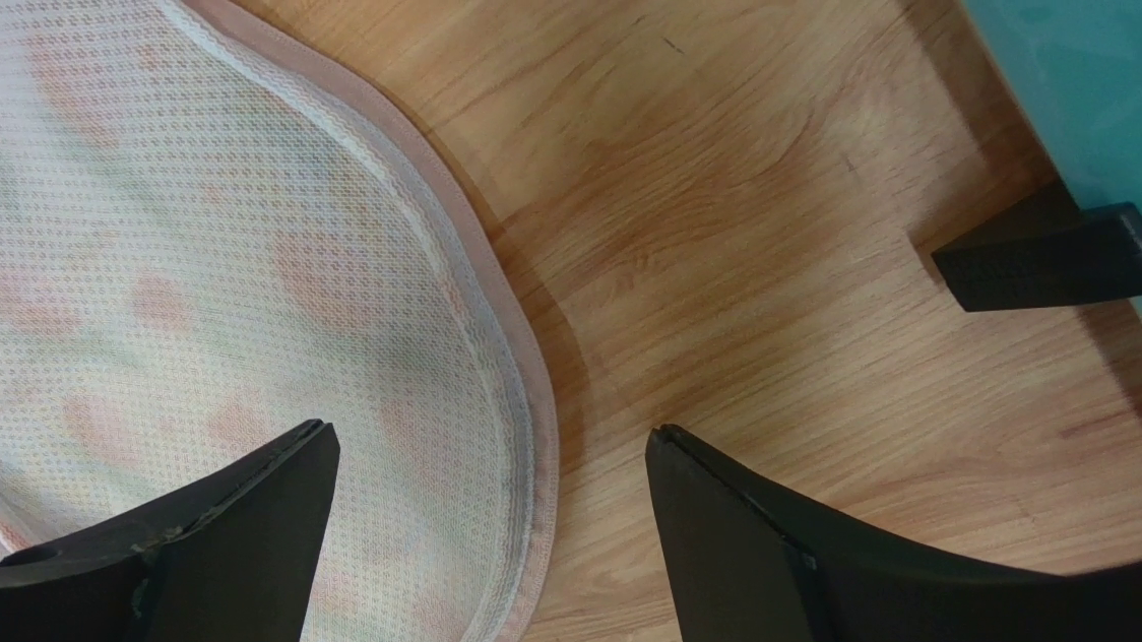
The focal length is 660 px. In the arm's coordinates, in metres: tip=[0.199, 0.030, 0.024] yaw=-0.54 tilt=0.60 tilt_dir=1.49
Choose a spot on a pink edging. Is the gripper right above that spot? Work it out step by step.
Pink edging: pixel (278, 48)
Going straight down, the gripper lands at: (505, 411)
Gap right in the picture ≈ -0.053 m
Gap up in the picture ≈ 0.084 m
Picture right, in the arm's axes = (cos(yaw), sin(yaw)) = (cos(-0.54), sin(-0.54)) = (0.858, -0.514)
Picture up, in the arm's axes = (-sin(yaw), cos(yaw)) = (0.514, 0.858)
Move = gap right × picture right + gap up × picture up = -0.053 × (0.858, -0.514) + 0.084 × (0.514, 0.858) = (-0.002, 0.099) m
Target = tip + move = (0.199, 0.030) + (-0.002, 0.099) = (0.197, 0.129) m
Length of the move = √((-0.002)² + 0.099²) = 0.099 m
Lined up (within 0.02 m)? 0.099 ≥ 0.02, so no
